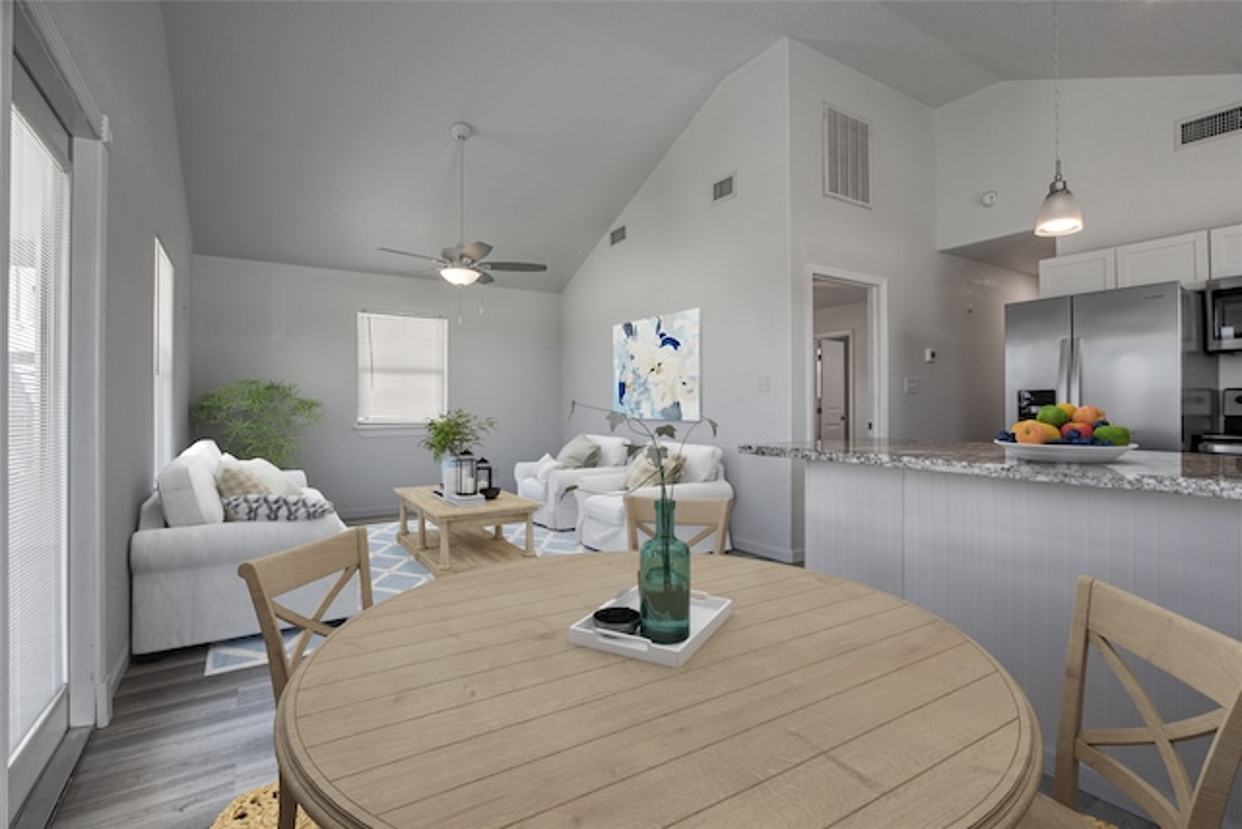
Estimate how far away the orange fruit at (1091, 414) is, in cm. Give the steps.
Opposite edges: (1071, 415), (1106, 418)
Actual span ≈ 9.9 cm
Apparent span = √((1106 − 1071)² + (418 − 415)²) = 35 px
Focal length ≈ 620 px
Depth = focal length × actual span / apparent span = 620 × 9.9 / 35 = 175.4 cm
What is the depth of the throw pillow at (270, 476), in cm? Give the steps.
Opposite edges: (233, 487), (301, 487)
Actual span ≈ 39.5 cm
Apparent span = 301 − 233 = 68 px
Depth = focal length × actual span / apparent span = 620 × 39.5 / 68 = 360.1 cm
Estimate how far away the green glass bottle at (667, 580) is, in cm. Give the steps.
Opposite edges: (665, 497), (664, 645)
Actual span ≈ 25.4 cm
Apparent span = √((665 − 664)² + (645 − 497)²) = 148 px
Depth = focal length × actual span / apparent span = 620 × 25.4 / 148 = 106.4 cm
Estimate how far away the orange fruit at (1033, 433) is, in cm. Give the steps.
Opposite edges: (1011, 431), (1061, 434)
Actual span ≈ 14.0 cm
Apparent span = √((1061 − 1011)² + (434 − 431)²) = 50 px
Depth = focal length × actual span / apparent span = 620 × 14.0 / 50 = 173.6 cm
